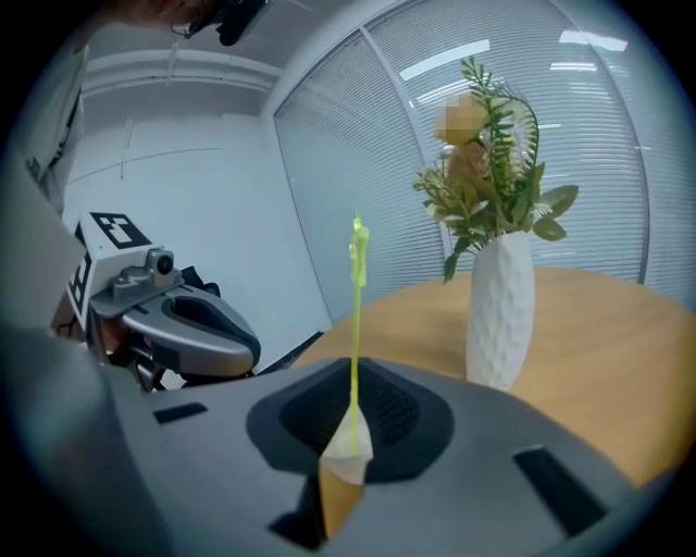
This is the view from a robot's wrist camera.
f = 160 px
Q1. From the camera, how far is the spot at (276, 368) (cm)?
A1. 137.3 cm or so.

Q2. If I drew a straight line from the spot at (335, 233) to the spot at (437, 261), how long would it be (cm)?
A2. Straight line: 70.8 cm.

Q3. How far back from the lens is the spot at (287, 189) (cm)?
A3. Roughly 128.4 cm.

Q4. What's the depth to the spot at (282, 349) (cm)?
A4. That's 141.7 cm.

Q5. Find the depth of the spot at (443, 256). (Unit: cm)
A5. It's roughly 76.7 cm from the lens.

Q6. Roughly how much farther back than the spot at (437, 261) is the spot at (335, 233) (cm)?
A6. Roughly 36.1 cm.

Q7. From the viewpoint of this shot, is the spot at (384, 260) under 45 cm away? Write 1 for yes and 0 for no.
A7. 0

